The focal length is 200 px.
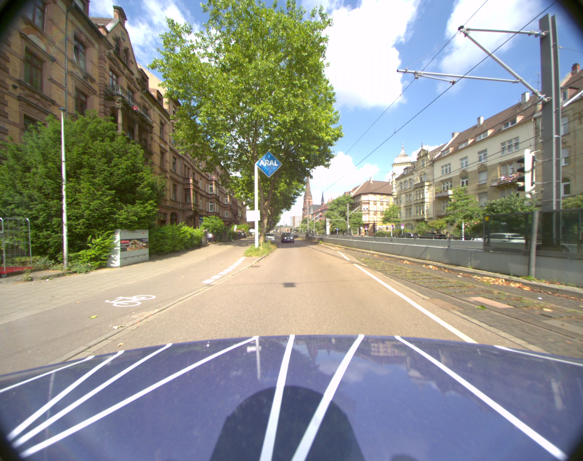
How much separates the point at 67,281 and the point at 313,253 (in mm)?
13251

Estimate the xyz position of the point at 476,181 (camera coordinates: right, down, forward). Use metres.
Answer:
(30.48, -8.43, 33.89)

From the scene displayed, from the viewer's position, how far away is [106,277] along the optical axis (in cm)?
740

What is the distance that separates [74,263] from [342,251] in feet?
52.1

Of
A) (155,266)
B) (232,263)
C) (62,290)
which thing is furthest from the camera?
(232,263)

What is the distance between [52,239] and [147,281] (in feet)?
12.0

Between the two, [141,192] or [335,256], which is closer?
[141,192]

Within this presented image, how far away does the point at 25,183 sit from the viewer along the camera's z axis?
6790 mm

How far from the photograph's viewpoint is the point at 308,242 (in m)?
32.0

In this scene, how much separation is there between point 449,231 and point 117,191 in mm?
46704

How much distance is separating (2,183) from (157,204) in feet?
18.1

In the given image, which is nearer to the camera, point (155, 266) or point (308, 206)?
point (155, 266)

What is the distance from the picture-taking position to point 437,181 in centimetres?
4191

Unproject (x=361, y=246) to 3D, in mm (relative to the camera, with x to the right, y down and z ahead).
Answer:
(5406, 1044, 16030)

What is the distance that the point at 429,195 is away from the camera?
43693 millimetres

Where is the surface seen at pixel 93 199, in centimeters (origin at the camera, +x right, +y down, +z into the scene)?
(-730, -121, 750)

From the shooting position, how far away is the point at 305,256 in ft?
47.2

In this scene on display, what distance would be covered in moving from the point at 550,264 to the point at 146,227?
47.4 feet

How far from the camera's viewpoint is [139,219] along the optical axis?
9.55 metres

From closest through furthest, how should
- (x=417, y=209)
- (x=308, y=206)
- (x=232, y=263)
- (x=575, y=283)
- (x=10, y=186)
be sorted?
(x=575, y=283) < (x=10, y=186) < (x=232, y=263) < (x=308, y=206) < (x=417, y=209)

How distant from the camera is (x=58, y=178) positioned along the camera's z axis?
282 inches

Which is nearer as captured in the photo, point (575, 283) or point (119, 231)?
point (575, 283)

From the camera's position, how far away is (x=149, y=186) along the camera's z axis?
10.2m
